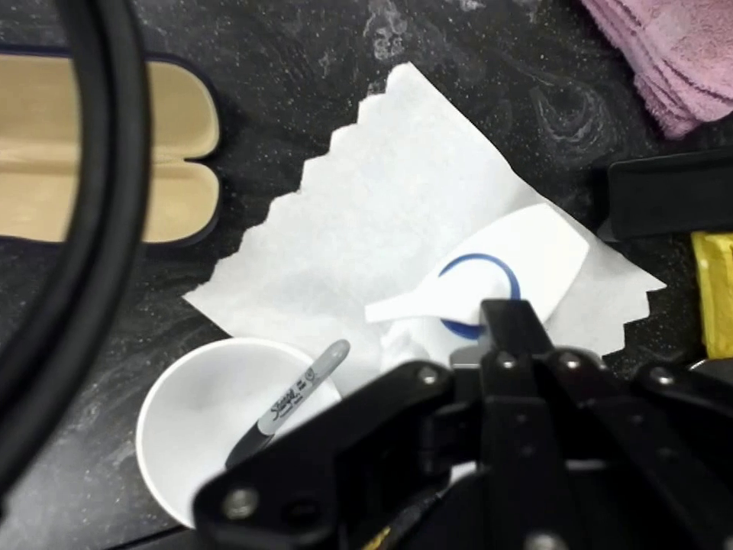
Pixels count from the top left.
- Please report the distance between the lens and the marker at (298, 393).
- 306 mm
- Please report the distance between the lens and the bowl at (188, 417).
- 340 mm
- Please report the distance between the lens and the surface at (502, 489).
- 79 mm
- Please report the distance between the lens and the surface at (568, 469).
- 89 mm
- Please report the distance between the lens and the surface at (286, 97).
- 345 mm
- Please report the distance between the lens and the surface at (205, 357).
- 316 mm
